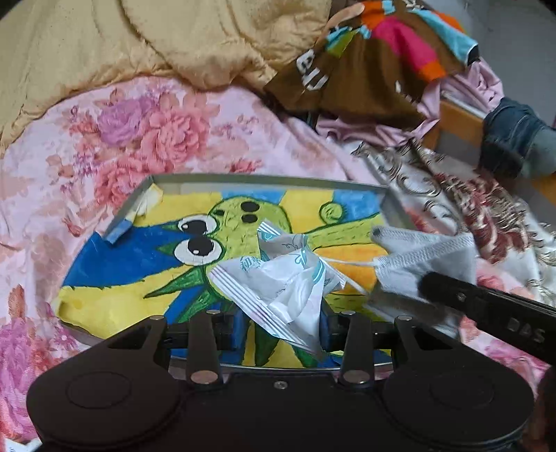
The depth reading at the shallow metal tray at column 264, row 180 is 35.2 cm.
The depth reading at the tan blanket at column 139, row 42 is 42.1 cm.
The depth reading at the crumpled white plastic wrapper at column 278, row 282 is 13.4 cm.
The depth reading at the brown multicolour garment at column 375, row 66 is 37.9 cm.
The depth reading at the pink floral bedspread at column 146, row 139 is 39.9 cm.
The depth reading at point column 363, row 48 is 39.3 cm.
